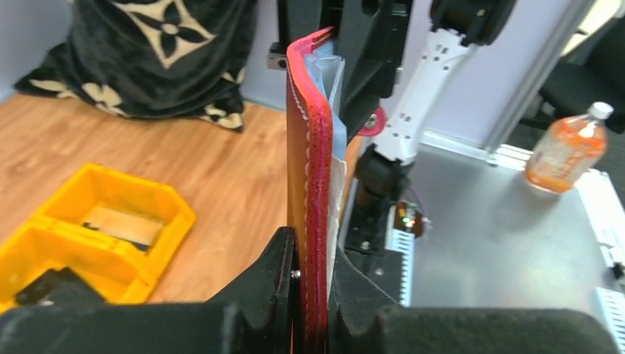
The dark card at x=55, y=285 and the bottle at x=566, y=146: which one is nearer to the camera? Return JSON.
Answer: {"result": "dark card"}
Checking: how far is the surface at x=529, y=132 from my camera right now in centimeters? Round it. Return JSON.
Answer: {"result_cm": 240}
Estimate depth: the tan card at x=123, y=226. I need it in centimeters. Round it. Return JSON.
Answer: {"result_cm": 61}
Find the distance between the surface at x=248, y=258 and the camera. I need it in centimeters. Round it. Return JSON.
Answer: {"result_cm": 61}
How far off is the surface at x=490, y=40 from whoever took this picture in centimeters? Round it. Return JSON.
Answer: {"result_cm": 50}
Is the surface at x=516, y=51 in front of the surface at x=91, y=185, as seen from the camera? Return JSON.
Answer: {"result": false}
What's the camera depth reading for the surface at x=458, y=228 in centimeters? Round it. Return JSON.
Answer: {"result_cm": 74}
How far back from the lens is the surface at x=377, y=194 in centimeters? Round it. Return JSON.
Answer: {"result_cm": 65}
